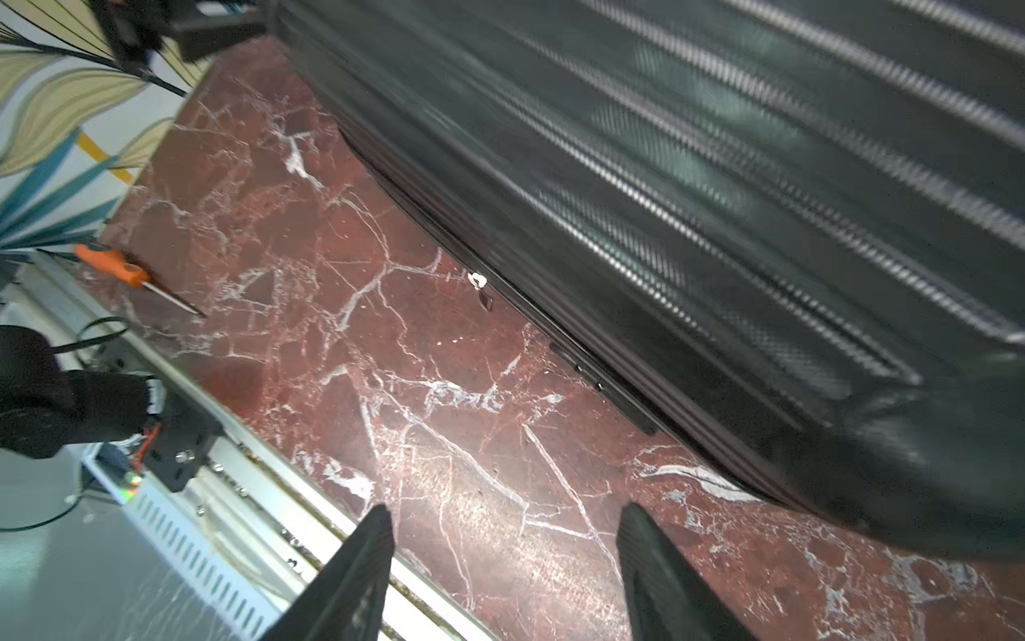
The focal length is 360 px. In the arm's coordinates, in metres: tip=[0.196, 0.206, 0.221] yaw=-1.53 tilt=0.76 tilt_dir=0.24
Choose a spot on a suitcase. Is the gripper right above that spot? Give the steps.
Suitcase: at (731, 183)
Spot straight below the gripper: (554, 459)
Gap right in the image ≈ 0.062 m
Gap up in the image ≈ 0.081 m
Image right, in the arm's axes = (cos(yaw), sin(yaw)) = (cos(-1.53), sin(-1.53)) = (0.041, -0.999)
Image up, in the arm's axes = (-sin(yaw), cos(yaw)) = (0.999, 0.041)
Move = gap right × image right + gap up × image up = 0.062 × (0.041, -0.999) + 0.081 × (0.999, 0.041) = (0.083, -0.059) m
Target = tip + move = (0.196, 0.206) + (0.083, -0.059) = (0.279, 0.147) m
Length of the move = √(0.083² + (-0.059)²) = 0.102 m
Lined up (within 0.02 m)? 0.102 ≥ 0.02, so no
